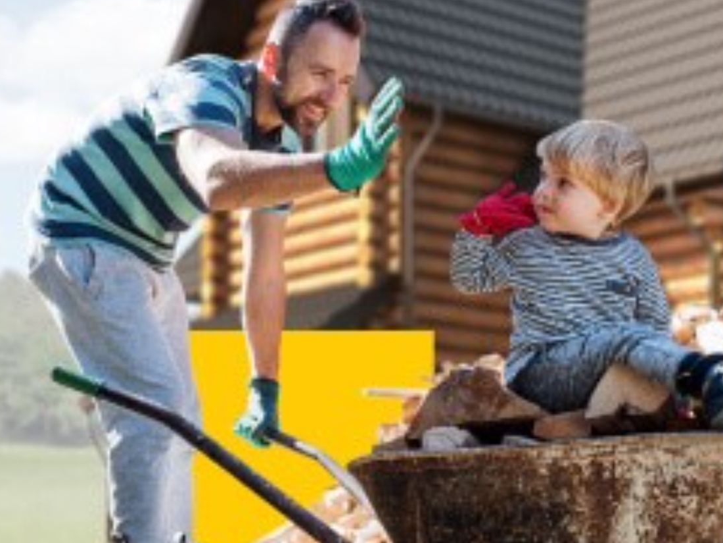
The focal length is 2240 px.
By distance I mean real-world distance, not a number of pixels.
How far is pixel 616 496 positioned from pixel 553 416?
0.26 meters

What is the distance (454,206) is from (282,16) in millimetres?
11115

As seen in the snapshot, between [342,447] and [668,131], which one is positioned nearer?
[342,447]

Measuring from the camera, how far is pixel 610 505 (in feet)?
13.4

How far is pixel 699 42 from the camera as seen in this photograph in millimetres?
16243

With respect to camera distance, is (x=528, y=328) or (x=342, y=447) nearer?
(x=528, y=328)

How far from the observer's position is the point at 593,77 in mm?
16950

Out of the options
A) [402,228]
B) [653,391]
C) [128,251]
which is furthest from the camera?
[402,228]

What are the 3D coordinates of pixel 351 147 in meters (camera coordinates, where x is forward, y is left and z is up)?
(3.90, 0.02, 0.22)

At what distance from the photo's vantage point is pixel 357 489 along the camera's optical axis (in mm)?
4537

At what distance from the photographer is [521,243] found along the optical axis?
442 centimetres

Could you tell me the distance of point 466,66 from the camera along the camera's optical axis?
626 inches

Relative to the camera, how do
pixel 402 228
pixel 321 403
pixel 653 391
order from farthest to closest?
1. pixel 402 228
2. pixel 321 403
3. pixel 653 391

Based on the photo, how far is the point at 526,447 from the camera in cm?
408

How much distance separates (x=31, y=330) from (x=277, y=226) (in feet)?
140

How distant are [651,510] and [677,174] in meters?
11.0

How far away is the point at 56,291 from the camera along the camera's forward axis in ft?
16.4

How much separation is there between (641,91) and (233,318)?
11.3ft

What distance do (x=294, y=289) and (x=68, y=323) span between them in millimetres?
11239

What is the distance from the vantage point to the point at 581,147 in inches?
169

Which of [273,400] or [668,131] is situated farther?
[668,131]

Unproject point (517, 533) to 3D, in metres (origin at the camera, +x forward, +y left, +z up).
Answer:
(4.16, -0.29, -0.49)

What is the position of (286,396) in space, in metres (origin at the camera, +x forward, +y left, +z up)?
(7.82, 0.26, -0.44)
